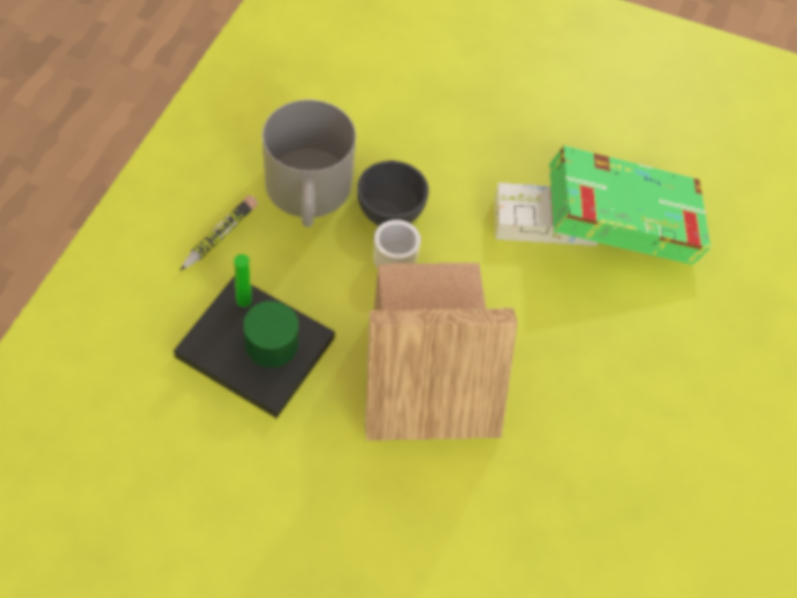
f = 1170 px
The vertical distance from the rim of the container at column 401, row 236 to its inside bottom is 3 centimeters.
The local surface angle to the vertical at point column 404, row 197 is 89°.
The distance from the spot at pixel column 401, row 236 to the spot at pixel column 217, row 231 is 15 centimeters.
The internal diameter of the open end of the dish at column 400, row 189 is 5 centimeters.
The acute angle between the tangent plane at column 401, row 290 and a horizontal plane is 0°.
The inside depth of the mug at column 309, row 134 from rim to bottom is 6 centimeters.
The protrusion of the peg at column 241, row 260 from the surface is 6 centimeters.
